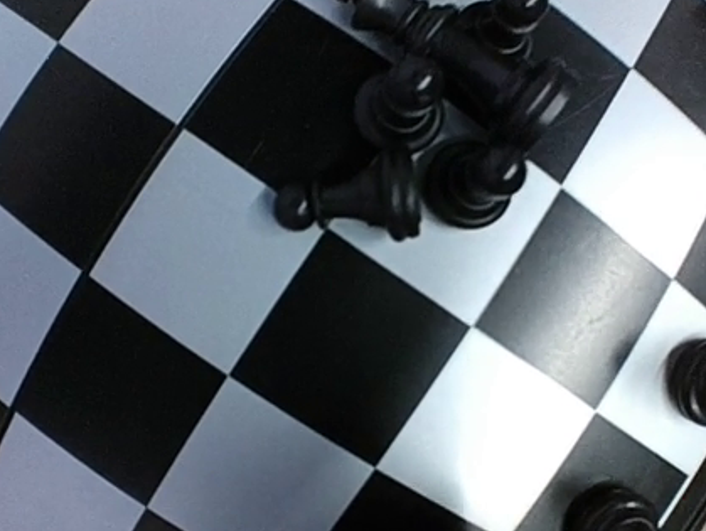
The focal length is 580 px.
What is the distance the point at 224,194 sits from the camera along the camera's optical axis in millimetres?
100

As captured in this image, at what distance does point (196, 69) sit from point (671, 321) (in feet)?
0.346

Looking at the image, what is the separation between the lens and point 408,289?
0.102 meters

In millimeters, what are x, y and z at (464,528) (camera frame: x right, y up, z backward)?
(21, -51, -103)

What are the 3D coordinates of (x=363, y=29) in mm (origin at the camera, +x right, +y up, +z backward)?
(1, 41, -96)

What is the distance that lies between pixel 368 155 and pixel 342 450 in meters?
0.053

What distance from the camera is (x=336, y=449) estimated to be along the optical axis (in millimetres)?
102

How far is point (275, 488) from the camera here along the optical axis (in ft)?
0.331

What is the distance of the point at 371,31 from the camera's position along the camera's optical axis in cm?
10.1

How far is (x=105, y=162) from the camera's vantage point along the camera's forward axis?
0.323 ft

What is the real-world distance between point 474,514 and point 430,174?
0.065 m

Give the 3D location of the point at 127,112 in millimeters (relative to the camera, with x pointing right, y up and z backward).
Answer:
(-42, 28, -99)

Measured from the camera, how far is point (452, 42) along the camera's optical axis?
0.297 ft

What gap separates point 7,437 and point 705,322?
14.5cm

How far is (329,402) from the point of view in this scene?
0.101 meters

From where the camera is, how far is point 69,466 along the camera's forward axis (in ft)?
0.322

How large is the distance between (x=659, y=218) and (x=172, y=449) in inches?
4.13

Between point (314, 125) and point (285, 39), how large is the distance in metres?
0.017
